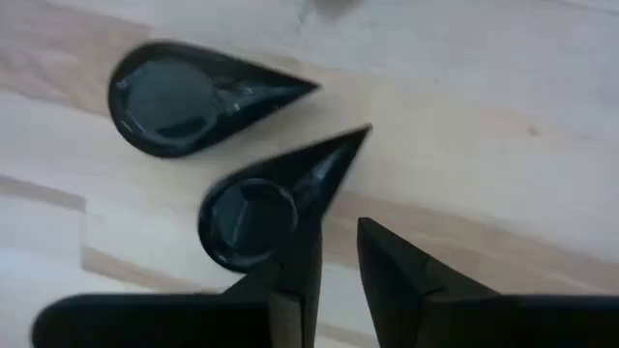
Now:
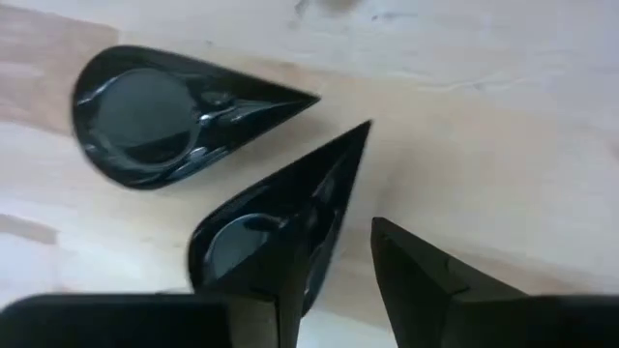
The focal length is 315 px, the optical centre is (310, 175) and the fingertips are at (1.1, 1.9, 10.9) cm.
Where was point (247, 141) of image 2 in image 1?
[256, 120]
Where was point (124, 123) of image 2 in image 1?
[153, 105]
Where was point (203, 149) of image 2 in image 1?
[218, 127]
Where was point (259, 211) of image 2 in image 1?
[264, 178]
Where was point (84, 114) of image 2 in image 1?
[123, 96]
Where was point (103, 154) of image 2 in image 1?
[138, 129]
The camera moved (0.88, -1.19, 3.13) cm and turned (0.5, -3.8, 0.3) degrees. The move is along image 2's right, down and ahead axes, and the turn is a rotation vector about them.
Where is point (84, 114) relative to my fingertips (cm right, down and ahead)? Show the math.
Same point in image 1: (123, 96)
Lens distortion: small
With the camera's turn undone = (123, 96) rotated by (-0.5, 3.8, -0.3) degrees = (150, 103)
Shift in x = 150 − 84 = 66 px
Pixels from centre = 150 − 310 = -160 px
Depth = (focal length × move right − pixels from centre × move ahead) / shift = (315 × 0.88 − (-160) × 3.13) / 66 = (277.2 − (-500.8)) / 66 = 778 / 66 = 11.8 cm
Right of the camera = (x − centre x) × depth / focal length = (84 − 310) × 11.8 / 315 = -8.5 cm
Down from the camera = (y − centre y) × depth / focal length = (114 − 175) × 11.8 / 315 = -2.3 cm
Offset = (right, down, depth) − fingertips = (-8.5, -2.3, 11.8) − (1.1, 1.9, 10.9) = (-9.6, -4.2, 0.9) cm
Between the fingers? no
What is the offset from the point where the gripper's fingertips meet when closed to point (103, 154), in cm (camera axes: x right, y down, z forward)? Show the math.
Same point in image 1: (138, 129)
Lens distortion: small
With the camera's turn undone = (138, 129) rotated by (-0.5, 3.8, -0.3) degrees = (164, 134)
Shift in x = 164 − 103 = 61 px
Pixels from centre = 164 − 310 = -146 px
Depth = (focal length × move right − pixels from centre × move ahead) / shift = (315 × 0.88 − (-146) × 3.13) / 61 = (277.2 − (-456.98)) / 61 = 734.18 / 61 = 12.0 cm
Right of the camera = (x − centre x) × depth / focal length = (103 − 310) × 12.0 / 315 = -7.9 cm
Down from the camera = (y − centre y) × depth / focal length = (154 − 175) × 12.0 / 315 = -0.8 cm
Offset = (right, down, depth) − fingertips = (-7.9, -0.8, 12.0) − (1.1, 1.9, 10.9) = (-9.0, -2.7, 1.1) cm
Between the fingers? no
